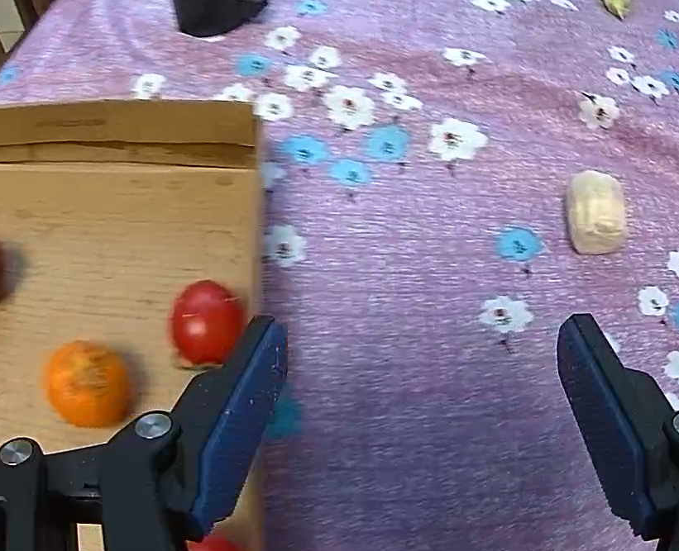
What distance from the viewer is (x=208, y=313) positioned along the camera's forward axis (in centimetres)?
17.6

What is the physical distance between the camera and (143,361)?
19.1 centimetres

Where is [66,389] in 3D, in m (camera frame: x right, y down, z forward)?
(-0.096, 0.043, 0.157)

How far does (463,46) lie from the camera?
290 millimetres

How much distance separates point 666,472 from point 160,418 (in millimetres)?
85

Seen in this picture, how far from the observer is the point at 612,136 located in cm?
24.4

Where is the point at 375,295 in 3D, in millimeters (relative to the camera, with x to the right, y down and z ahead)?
(15, 8, 211)

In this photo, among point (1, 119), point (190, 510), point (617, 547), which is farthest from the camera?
point (1, 119)

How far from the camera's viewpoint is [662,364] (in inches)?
7.43

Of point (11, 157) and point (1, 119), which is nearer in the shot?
point (1, 119)

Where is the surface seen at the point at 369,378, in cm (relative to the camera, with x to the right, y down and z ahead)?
(1.1, 4.0, 19.4)

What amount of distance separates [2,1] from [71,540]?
1.78 metres

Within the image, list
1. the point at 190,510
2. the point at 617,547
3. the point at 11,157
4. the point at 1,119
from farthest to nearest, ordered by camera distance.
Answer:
the point at 11,157, the point at 1,119, the point at 617,547, the point at 190,510

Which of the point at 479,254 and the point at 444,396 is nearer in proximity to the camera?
the point at 444,396

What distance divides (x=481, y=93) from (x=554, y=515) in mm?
214

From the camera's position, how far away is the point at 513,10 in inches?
12.18

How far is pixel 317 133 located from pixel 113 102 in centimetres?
10.4

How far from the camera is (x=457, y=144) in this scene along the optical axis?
0.791ft

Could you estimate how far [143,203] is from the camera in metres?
0.23

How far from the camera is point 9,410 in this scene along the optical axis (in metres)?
0.17

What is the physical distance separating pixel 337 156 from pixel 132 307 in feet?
0.40

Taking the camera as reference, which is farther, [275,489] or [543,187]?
[543,187]

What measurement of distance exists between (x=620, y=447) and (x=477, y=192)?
6.92 inches
